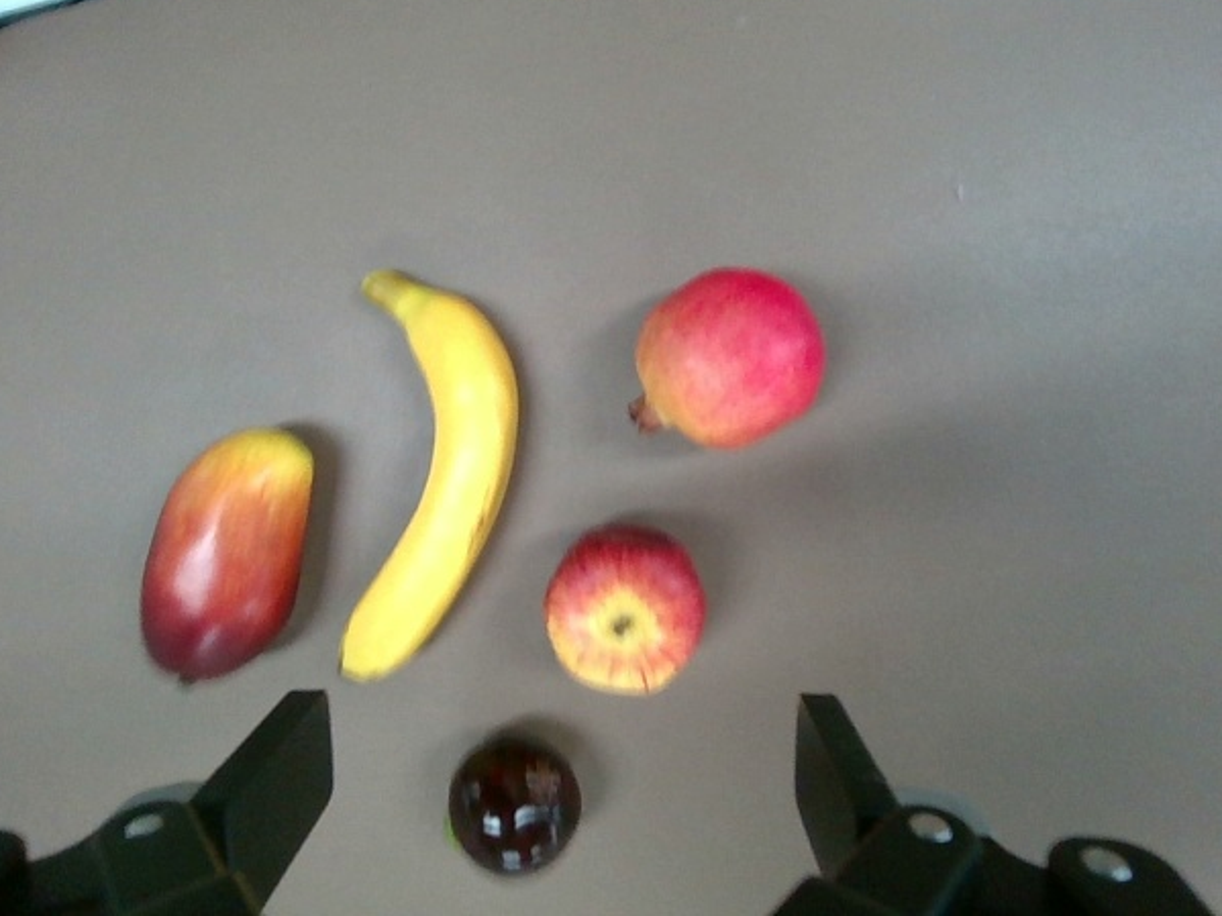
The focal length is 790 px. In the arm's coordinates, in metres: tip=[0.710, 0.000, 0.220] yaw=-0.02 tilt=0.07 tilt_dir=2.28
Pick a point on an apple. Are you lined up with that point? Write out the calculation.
Apple: at (627, 611)
Going straight down, the gripper lands at: (606, 573)
Offset right in the picture: about 0.007 m
Offset up in the picture: about -0.015 m
Picture right, in the arm's axes = (cos(yaw), sin(yaw)) = (cos(-0.02), sin(-0.02)) = (1.000, -0.020)
Picture up, in the arm's axes = (-sin(yaw), cos(yaw)) = (0.020, 1.000)
Move = offset right * picture right + offset up * picture up = 0.007 * (1.000, -0.020) + (-0.015) * (0.020, 1.000) = (0.007, -0.015) m
Target = tip + move = (0.710, 0.000) + (0.007, -0.015) = (0.717, -0.015) m
Distance to move = sqrt(0.007^2 + (-0.015)^2) = 0.017 m
Lined up (within 0.02 m)? 0.017 < 0.02, so yes
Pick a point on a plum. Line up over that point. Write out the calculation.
Plum: at (515, 806)
Going straight down, the gripper lands at: (606, 573)
Offset right in the picture: about -0.044 m
Offset up in the picture: about -0.105 m
Picture right, in the arm's axes = (cos(yaw), sin(yaw)) = (cos(-0.02), sin(-0.02)) = (1.000, -0.020)
Picture up, in the arm's axes = (-sin(yaw), cos(yaw)) = (0.020, 1.000)
Move = offset right * picture right + offset up * picture up = -0.044 * (1.000, -0.020) + (-0.105) * (0.020, 1.000) = (-0.046, -0.104) m
Target = tip + move = (0.710, 0.000) + (-0.046, -0.104) = (0.664, -0.104) m
Distance to move = sqrt((-0.046)^2 + (-0.104)^2) = 0.114 m
Already lined up (within 0.02 m)? 0.114 >= 0.02, so no
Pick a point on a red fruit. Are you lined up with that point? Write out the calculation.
Red fruit: at (729, 358)
Going straight down, the gripper lands at: (606, 573)
Offset right in the picture: about 0.049 m
Offset up in the picture: about 0.086 m
Picture right, in the arm's axes = (cos(yaw), sin(yaw)) = (cos(-0.02), sin(-0.02)) = (1.000, -0.020)
Picture up, in the arm's axes = (-sin(yaw), cos(yaw)) = (0.020, 1.000)
Move = offset right * picture right + offset up * picture up = 0.049 * (1.000, -0.020) + 0.086 * (0.020, 1.000) = (0.051, 0.085) m
Target = tip + move = (0.710, 0.000) + (0.051, 0.085) = (0.761, 0.085) m
Distance to move = sqrt(0.051^2 + 0.085^2) = 0.099 m
Lined up (within 0.02 m)? 0.099 >= 0.02, so no
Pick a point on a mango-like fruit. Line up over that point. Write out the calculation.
Mango-like fruit: at (229, 549)
Going straight down, the gripper lands at: (606, 573)
Offset right in the picture: about -0.163 m
Offset up in the picture: about 0.011 m
Picture right, in the arm's axes = (cos(yaw), sin(yaw)) = (cos(-0.02), sin(-0.02)) = (1.000, -0.020)
Picture up, in the arm's axes = (-sin(yaw), cos(yaw)) = (0.020, 1.000)
Move = offset right * picture right + offset up * picture up = -0.163 * (1.000, -0.020) + 0.011 * (0.020, 1.000) = (-0.163, 0.014) m
Target = tip + move = (0.710, 0.000) + (-0.163, 0.014) = (0.547, 0.014) m
Distance to move = sqrt((-0.163)^2 + 0.014^2) = 0.164 m
Already lined up (within 0.02 m)? 0.164 >= 0.02, so no
